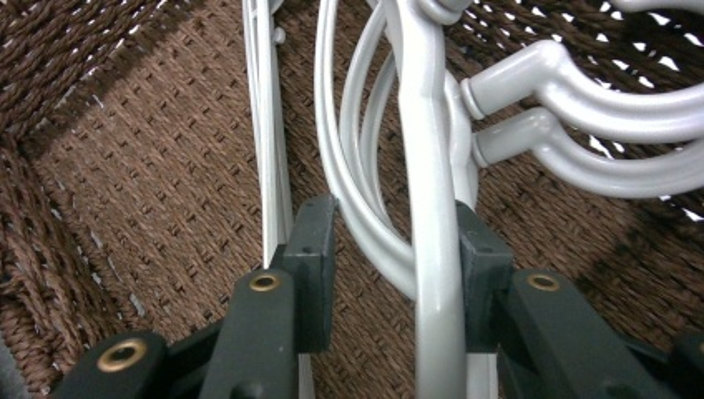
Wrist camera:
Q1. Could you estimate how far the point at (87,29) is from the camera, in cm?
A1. 22.4 cm

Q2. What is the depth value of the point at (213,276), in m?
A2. 0.204 m

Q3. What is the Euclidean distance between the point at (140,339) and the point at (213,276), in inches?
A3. 6.0 in

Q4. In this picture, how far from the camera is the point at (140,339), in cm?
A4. 6.0 cm

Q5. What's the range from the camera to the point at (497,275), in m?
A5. 0.074 m

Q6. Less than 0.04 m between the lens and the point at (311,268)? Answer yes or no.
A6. no

